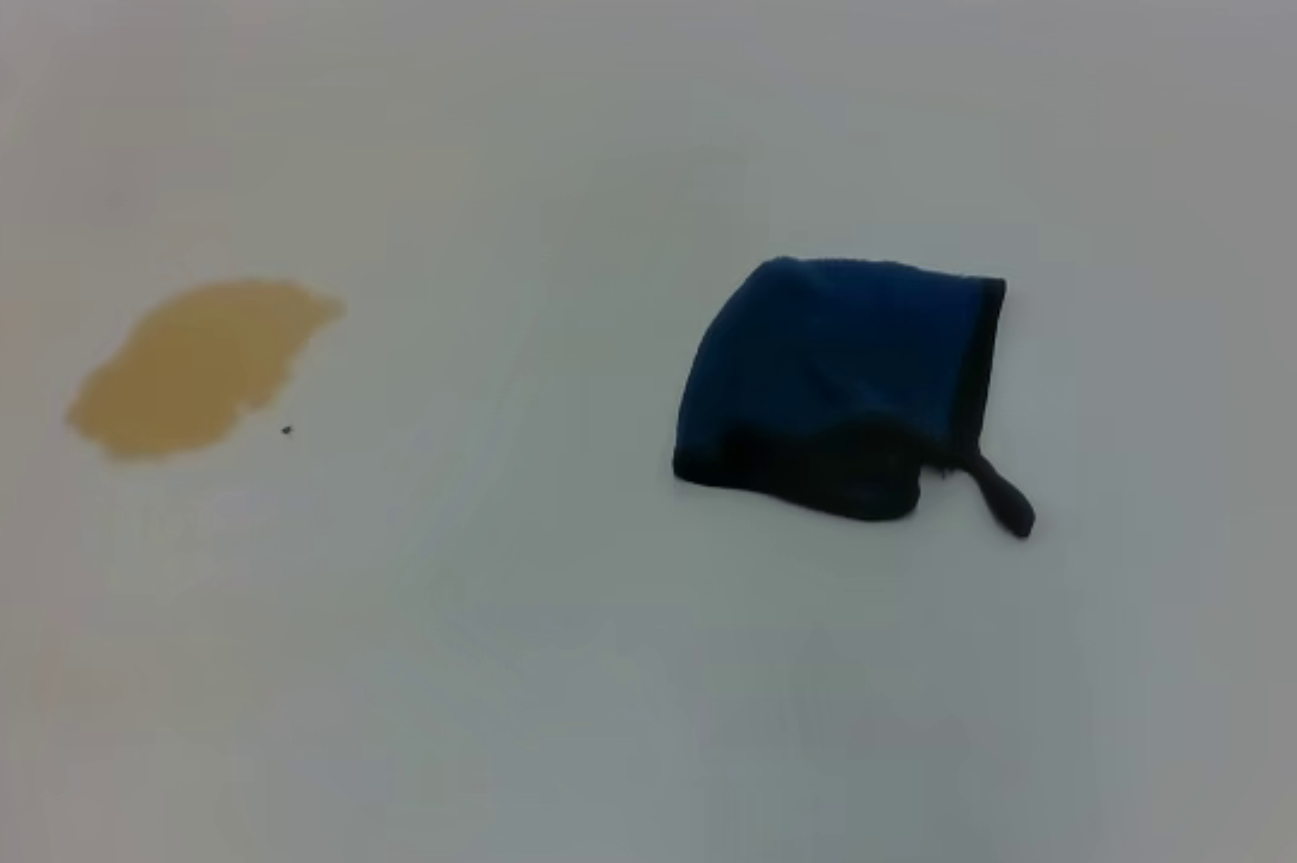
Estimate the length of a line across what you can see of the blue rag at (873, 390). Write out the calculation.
True span ≈ 12.0 cm
Edges: (692, 370), (983, 403)
Span in the image = sqrt((983 - 692)^2 + (403 - 370)^2) = 293 px
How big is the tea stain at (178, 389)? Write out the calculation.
True span ≈ 10.7 cm
Edges: (118, 456), (278, 280)
Span in the image = sqrt((278 - 118)^2 + (456 - 280)^2) = 238 px
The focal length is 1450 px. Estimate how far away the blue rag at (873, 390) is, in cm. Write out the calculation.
Distance from the camera = focal length * true span / span in the image = 1450 * 12.0 / 293 = 59.4 cm
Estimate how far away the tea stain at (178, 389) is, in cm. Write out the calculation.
Distance from the camera = focal length * true span / span in the image = 1450 * 10.7 / 238 = 65.2 cm
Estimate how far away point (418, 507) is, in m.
0.576
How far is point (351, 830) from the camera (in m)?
0.503
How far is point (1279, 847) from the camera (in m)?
0.498
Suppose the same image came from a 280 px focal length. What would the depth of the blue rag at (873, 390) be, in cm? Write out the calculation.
Distance from the camera = focal length * true span / span in the image = 280 * 12.0 / 293 = 11.5 cm
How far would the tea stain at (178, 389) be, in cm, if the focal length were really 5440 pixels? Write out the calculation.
Distance from the camera = focal length * true span / span in the image = 5440 * 10.7 / 238 = 244.6 cm
